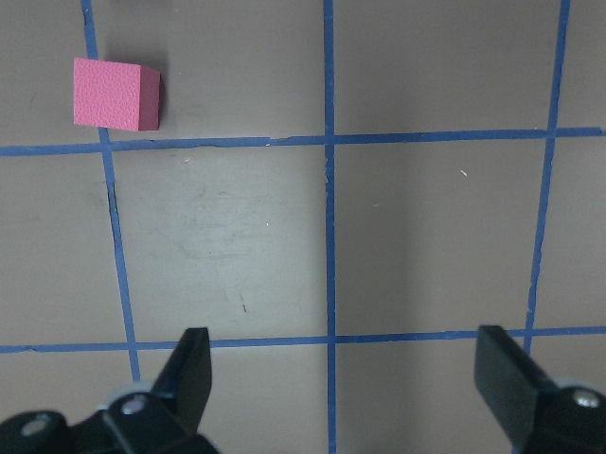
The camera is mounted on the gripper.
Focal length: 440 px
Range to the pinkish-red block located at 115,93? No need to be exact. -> About 41 cm.
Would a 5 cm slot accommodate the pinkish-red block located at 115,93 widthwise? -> No.
